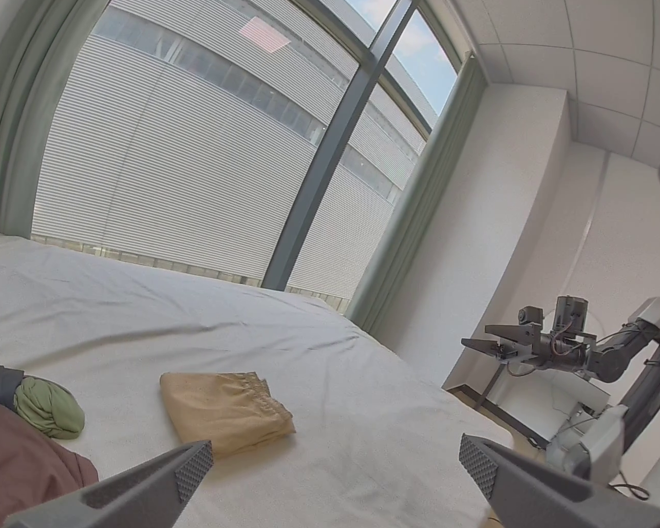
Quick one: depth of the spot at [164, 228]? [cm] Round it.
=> about 121 centimeters
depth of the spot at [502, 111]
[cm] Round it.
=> about 206 centimeters
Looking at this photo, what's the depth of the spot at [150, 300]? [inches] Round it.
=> about 31 inches
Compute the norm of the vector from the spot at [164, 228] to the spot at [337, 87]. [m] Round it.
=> about 1.34 meters
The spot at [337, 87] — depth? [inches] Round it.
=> about 63 inches
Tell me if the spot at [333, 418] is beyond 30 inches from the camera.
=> no
